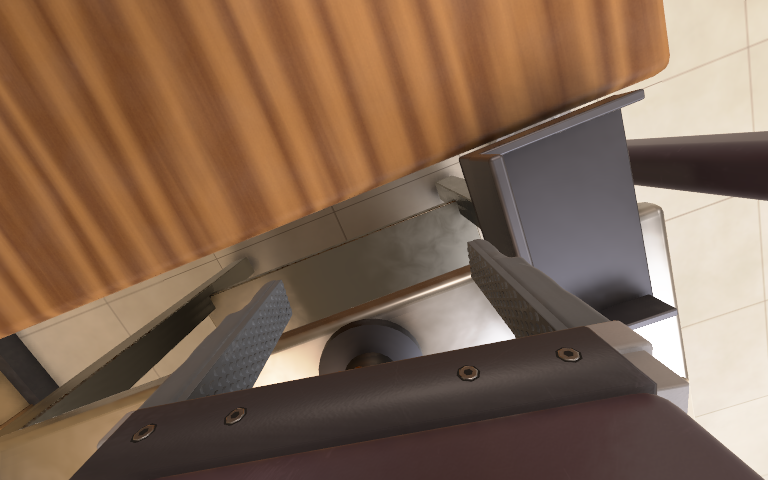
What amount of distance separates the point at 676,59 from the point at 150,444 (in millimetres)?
1546

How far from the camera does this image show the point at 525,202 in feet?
0.909

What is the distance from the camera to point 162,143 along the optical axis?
27.2 cm

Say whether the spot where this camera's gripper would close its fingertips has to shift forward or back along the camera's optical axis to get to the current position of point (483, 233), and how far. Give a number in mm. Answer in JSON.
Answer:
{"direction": "forward", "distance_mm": 101}

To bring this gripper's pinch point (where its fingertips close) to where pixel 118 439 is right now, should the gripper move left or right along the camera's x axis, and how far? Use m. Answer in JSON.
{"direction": "left", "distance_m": 0.053}

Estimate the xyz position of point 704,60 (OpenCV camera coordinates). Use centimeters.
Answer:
(107.1, -60.0, 102.7)

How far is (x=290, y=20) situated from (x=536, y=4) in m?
0.198

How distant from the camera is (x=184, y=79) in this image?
0.847ft

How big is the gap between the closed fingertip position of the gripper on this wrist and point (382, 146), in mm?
140

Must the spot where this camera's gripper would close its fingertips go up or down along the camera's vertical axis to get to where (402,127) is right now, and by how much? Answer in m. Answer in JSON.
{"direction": "up", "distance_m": 0.122}

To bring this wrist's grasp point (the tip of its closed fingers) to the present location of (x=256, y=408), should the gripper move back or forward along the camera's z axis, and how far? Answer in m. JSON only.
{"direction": "back", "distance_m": 0.117}

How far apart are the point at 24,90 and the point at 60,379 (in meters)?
1.703

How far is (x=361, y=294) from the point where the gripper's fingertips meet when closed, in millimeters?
746

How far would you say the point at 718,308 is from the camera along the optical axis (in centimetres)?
127.6

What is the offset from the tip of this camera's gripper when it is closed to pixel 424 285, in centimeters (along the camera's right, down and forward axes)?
(4.6, 2.4, 13.2)

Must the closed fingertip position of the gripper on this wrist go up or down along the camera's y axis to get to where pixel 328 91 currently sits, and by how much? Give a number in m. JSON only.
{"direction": "up", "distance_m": 0.150}

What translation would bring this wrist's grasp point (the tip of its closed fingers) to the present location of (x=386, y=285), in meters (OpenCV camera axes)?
(0.011, 0.111, 0.723)

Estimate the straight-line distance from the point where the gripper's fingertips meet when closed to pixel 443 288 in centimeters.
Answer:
14.0

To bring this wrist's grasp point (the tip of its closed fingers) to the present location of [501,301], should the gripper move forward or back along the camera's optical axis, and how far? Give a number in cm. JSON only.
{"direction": "back", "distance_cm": 5.0}

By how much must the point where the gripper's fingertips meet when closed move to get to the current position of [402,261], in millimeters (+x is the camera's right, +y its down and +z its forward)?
(57, 39, 704)
